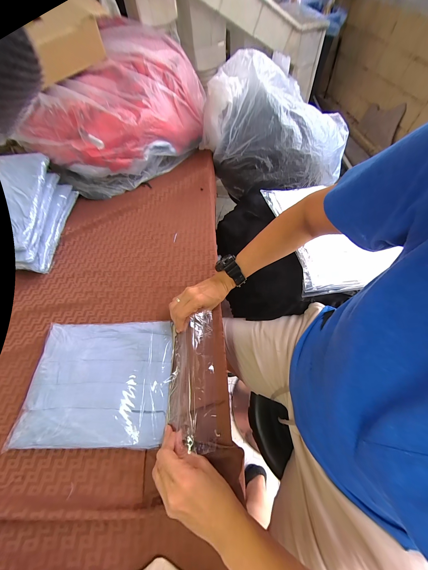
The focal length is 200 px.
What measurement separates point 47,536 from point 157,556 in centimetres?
16.4

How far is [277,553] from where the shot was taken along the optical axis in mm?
229

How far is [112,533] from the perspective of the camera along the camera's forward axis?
28.7 cm

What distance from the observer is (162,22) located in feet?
2.132

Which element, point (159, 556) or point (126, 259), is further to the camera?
point (126, 259)

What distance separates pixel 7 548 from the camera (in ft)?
0.936

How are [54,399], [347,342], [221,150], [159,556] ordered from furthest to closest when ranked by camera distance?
1. [221,150]
2. [54,399]
3. [159,556]
4. [347,342]

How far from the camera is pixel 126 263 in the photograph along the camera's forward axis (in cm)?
52.8

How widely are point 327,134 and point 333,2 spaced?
1.971 m

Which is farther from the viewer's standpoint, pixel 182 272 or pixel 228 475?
pixel 182 272

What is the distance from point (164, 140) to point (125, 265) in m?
0.378

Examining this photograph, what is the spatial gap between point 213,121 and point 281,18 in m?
0.677

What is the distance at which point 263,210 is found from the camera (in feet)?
1.875

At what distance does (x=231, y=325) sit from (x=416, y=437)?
37.6 centimetres

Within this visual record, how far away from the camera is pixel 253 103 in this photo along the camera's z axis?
0.579m

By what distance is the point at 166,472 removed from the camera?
10.56 inches

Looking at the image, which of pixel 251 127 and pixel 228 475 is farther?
pixel 251 127

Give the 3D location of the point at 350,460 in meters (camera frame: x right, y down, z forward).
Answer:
(0.180, 0.231, 0.264)

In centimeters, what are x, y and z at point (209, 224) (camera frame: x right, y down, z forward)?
(-1.1, -17.1, 57.2)

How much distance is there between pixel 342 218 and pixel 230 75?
58.4 centimetres

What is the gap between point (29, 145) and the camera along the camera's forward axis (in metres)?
0.524

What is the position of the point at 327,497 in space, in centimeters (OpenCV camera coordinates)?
(18.2, 33.9, 32.1)

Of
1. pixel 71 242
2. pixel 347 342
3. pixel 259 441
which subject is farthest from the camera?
pixel 71 242
